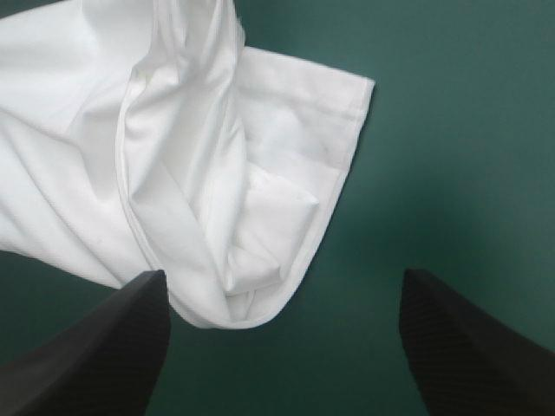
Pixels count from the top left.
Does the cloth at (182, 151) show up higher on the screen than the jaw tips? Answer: Yes.
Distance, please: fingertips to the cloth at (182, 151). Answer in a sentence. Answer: The distance from the fingertips to the cloth is 6.5 in.
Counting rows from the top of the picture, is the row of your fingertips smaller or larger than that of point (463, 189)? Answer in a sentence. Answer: The row number is larger for the fingertips.
